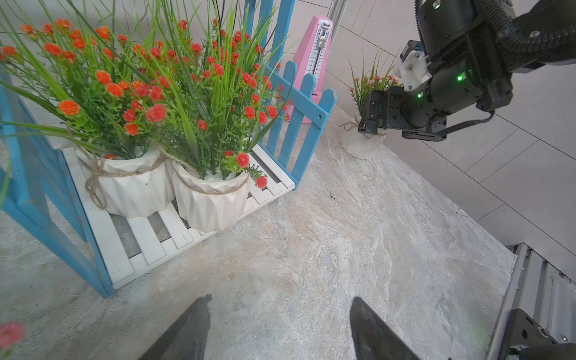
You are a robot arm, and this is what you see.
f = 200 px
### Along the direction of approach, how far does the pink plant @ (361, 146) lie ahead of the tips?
The pink plant @ (361, 146) is 38.2 cm ahead.

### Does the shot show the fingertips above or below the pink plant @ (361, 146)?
The fingertips appear below the pink plant @ (361, 146) in the shot.

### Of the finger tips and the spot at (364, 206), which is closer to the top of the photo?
The spot at (364, 206) is nearer the top of the photo than the finger tips.

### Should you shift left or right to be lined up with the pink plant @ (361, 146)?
Confirmed: right.

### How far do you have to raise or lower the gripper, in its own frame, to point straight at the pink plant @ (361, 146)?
The gripper should go 4.5 cm down.

